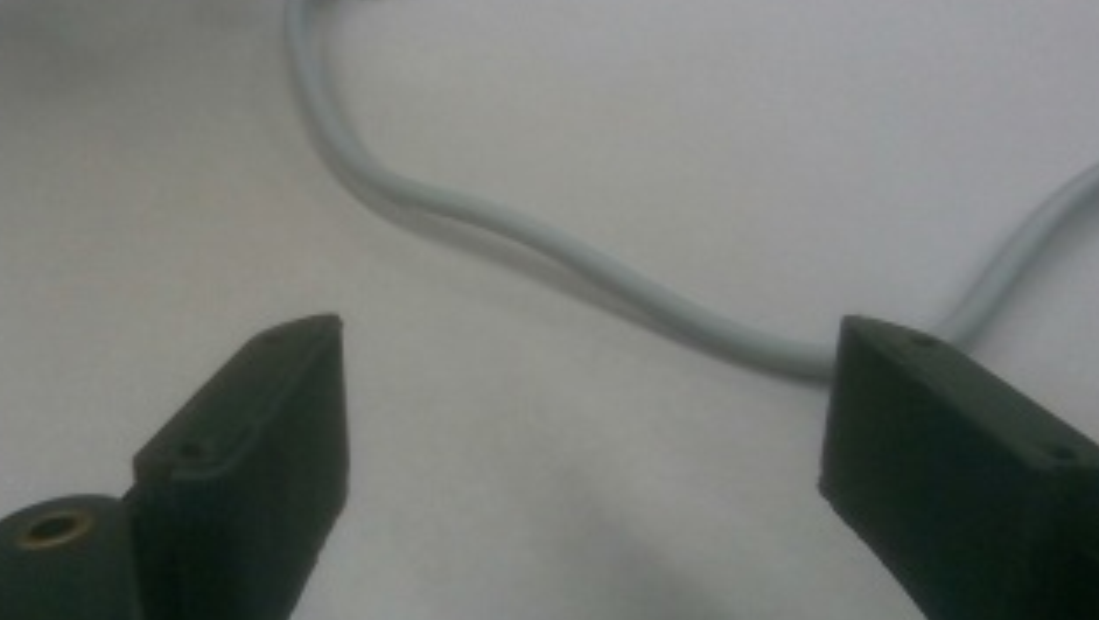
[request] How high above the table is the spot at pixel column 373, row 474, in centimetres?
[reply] Approx. 0.0 centimetres
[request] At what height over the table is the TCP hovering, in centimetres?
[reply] Approx. 5.9 centimetres
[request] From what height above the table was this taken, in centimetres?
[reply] Approx. 15.4 centimetres
